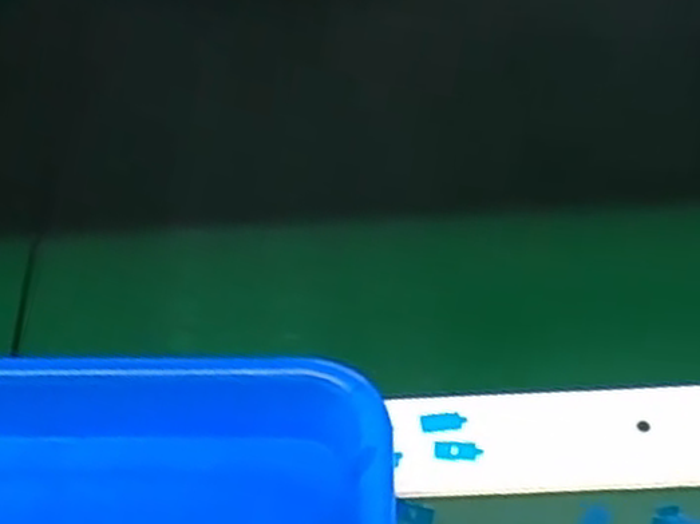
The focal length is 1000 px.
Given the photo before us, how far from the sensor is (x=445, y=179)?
482 mm

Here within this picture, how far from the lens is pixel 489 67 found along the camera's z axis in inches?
21.89

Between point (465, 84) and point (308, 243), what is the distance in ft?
0.521

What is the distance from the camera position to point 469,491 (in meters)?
0.349

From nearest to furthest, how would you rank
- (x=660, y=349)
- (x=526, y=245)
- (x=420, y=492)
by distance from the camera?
1. (x=420, y=492)
2. (x=660, y=349)
3. (x=526, y=245)

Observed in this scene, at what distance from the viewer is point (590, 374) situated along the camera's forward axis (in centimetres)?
38.8

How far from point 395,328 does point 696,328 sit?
11.8cm

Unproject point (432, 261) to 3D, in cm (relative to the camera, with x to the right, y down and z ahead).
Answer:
(3.5, 0.0, 43.4)

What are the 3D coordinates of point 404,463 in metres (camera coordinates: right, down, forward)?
(0.019, 0.071, 0.353)

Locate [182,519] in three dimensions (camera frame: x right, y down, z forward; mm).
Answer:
(-57, 87, 332)

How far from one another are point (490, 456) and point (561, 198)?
0.529 feet

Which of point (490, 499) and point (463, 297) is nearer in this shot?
point (490, 499)

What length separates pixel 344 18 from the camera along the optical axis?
0.556m

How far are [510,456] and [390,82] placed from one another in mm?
245

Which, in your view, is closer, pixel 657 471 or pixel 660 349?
pixel 657 471

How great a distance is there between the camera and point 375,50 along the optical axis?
0.548 metres

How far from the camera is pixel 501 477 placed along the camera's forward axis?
1.154ft

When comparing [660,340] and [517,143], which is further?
[517,143]

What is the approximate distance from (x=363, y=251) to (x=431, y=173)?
0.070 metres

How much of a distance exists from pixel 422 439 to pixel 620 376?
0.084 meters

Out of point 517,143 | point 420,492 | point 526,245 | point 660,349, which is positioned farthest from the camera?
point 517,143

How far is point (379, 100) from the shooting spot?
526mm

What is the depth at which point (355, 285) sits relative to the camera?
0.418 m
